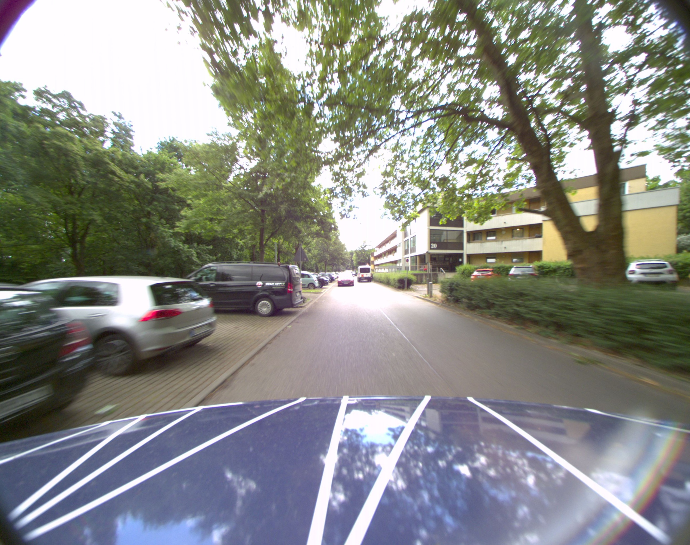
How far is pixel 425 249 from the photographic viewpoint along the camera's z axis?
29.0 metres

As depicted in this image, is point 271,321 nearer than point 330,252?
Yes

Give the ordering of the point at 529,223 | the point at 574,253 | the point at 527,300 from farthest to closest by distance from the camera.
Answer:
1. the point at 529,223
2. the point at 574,253
3. the point at 527,300

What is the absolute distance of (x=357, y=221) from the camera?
11024 mm

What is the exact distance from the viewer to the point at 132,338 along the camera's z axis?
11.4 feet

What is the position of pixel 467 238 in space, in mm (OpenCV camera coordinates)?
(14443, -4401, 28998)

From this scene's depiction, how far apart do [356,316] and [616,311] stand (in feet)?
22.0

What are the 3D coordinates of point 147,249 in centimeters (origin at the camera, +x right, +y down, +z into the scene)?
(-1586, -205, 1933)

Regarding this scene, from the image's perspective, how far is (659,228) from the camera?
18.1 meters

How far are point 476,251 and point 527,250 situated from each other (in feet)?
15.7

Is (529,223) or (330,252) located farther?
(330,252)

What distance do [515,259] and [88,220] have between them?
3598 centimetres

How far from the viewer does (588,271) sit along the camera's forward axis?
19.0ft

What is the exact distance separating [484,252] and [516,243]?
120 inches

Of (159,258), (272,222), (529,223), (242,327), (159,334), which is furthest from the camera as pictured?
(529,223)

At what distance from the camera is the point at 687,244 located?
2433 cm

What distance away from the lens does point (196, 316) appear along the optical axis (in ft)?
14.4

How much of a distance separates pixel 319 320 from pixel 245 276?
3046mm

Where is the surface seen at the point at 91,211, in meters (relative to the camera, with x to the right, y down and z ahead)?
(-16.78, -4.16, 15.98)

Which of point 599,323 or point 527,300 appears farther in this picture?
point 527,300

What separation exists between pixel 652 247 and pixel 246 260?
46438mm

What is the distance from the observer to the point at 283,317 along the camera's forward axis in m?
9.00

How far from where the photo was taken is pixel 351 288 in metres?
23.7
